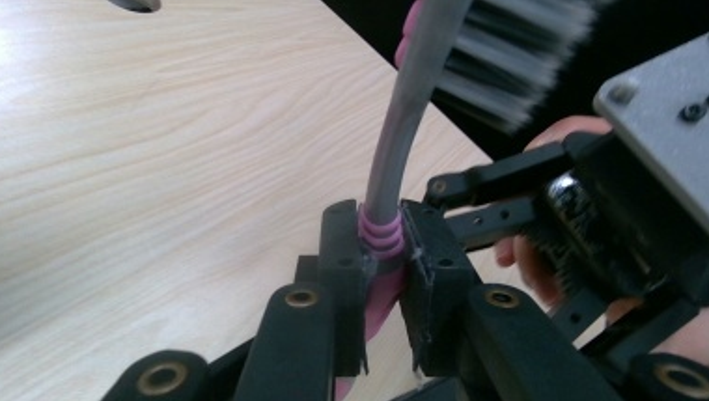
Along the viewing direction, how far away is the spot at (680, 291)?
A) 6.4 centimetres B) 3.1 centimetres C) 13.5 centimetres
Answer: C
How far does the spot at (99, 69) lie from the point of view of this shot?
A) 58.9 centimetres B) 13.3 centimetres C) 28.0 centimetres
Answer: C
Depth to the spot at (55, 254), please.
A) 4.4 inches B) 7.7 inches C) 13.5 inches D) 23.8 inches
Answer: B
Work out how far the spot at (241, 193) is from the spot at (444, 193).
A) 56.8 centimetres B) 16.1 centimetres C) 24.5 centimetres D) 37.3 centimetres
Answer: B
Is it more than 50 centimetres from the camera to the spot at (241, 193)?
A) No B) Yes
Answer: A
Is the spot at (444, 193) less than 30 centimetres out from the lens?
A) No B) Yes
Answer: B
